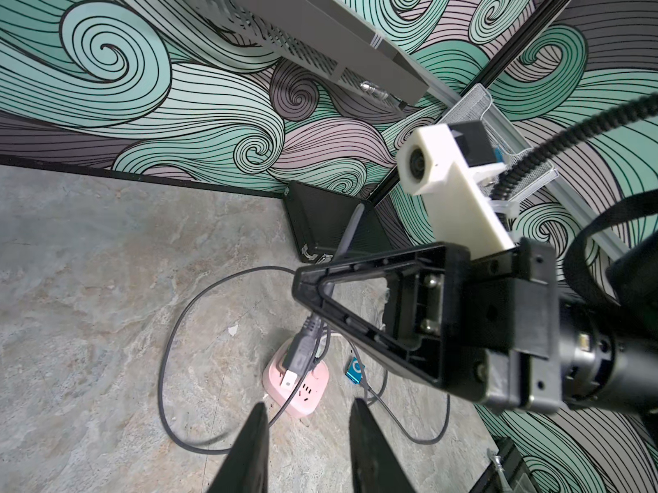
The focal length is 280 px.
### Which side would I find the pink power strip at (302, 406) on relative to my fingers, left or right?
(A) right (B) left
(B)

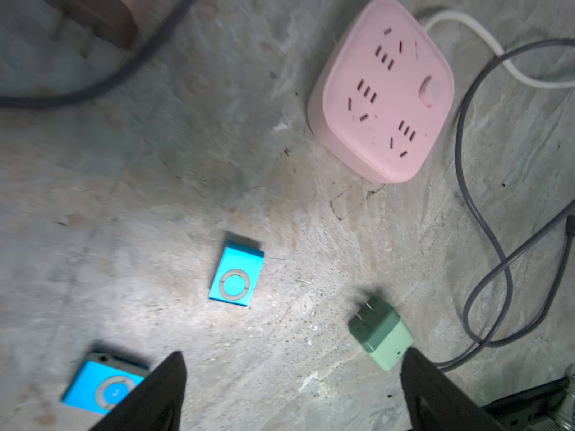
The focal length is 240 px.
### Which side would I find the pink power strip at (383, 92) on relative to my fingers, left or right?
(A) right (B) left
(A)

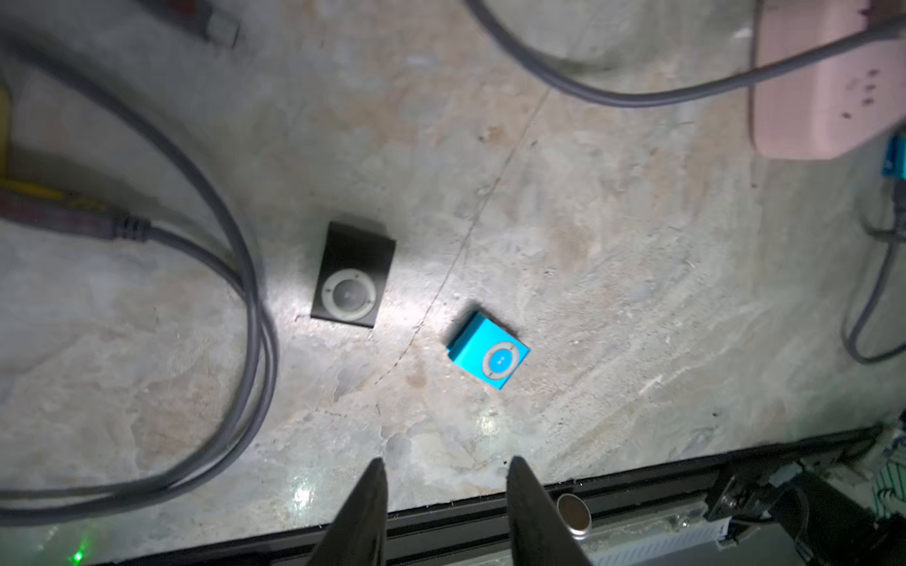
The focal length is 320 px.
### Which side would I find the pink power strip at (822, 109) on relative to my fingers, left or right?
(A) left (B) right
(B)

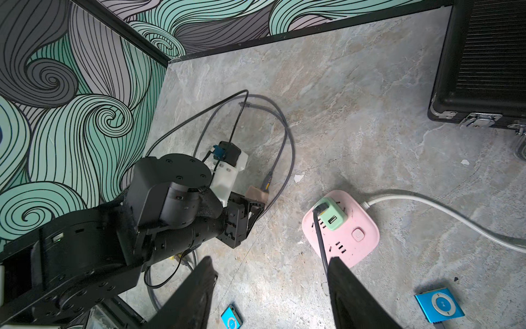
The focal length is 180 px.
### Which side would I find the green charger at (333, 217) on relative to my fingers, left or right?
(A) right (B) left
(A)

